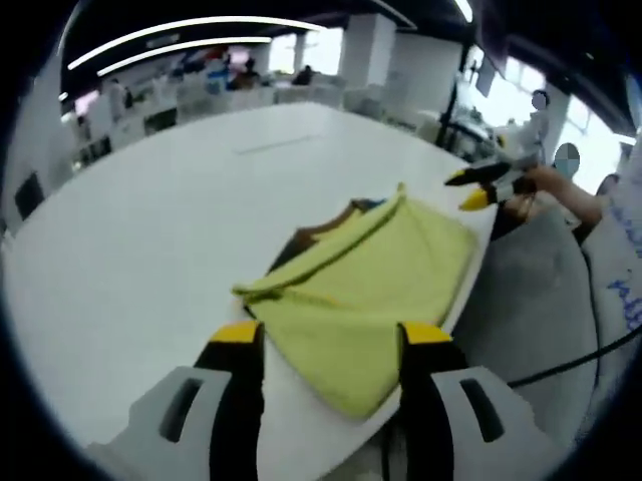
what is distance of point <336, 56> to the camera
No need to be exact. 364 centimeters
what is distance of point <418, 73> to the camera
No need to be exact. 332 centimeters
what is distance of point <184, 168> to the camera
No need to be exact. 41 centimeters
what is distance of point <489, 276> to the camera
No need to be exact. 28 centimeters
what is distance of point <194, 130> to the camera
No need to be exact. 64 centimeters
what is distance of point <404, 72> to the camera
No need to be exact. 349 centimeters
